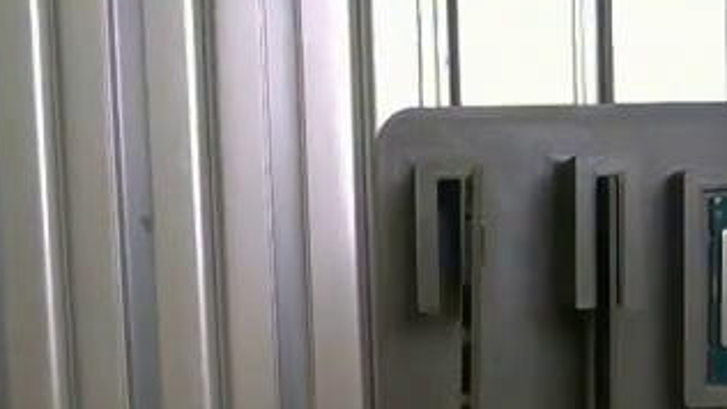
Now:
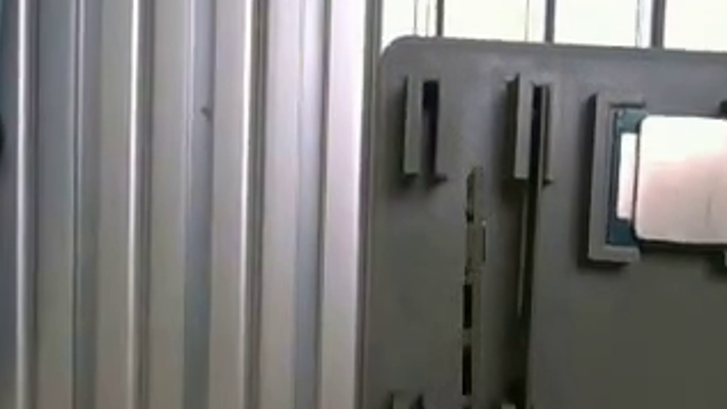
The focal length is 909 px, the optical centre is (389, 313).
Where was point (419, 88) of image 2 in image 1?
[433, 187]
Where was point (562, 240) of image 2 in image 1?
[645, 377]
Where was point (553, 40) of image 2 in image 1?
[612, 89]
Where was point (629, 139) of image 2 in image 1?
out of view
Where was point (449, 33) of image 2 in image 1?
[469, 90]
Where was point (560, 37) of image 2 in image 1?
[621, 85]
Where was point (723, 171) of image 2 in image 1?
out of view
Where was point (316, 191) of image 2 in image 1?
[300, 326]
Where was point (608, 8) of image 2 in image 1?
[686, 47]
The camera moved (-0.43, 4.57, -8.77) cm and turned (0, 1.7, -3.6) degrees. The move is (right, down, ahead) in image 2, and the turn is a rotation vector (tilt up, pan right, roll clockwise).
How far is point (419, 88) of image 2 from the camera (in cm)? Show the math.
In image 1: (433, 187)
Lens distortion: small
Without the rotation = (433, 187) rotated by (0, -1.7, 3.6) degrees = (414, 189)
Parallax in y = 189 - 88 = 101 px
Pixels from centre = 189 - 313 = -124 px
Depth = (focal length * move down - pixels from centre * move ahead) / parallax = (909 * 4.57 - (-124) * (-8.77)) / 101 = (4154.13 - 1087.48) / 101 = 3066.65 / 101 = 30.4 cm
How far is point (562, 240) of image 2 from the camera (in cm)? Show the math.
In image 1: (645, 377)
Lens distortion: small
Without the rotation = (645, 377) rotated by (0, -1.7, 3.6) degrees = (612, 391)
Parallax in y = 391 - 240 = 151 px
Pixels from centre = 391 - 313 = 78 px
Depth = (focal length * move down - pixels from centre * move ahead) / parallax = (909 * 4.57 - 78 * (-8.77)) / 151 = (4154.13 - (-684.06)) / 151 = 4838.19 / 151 = 32.0 cm
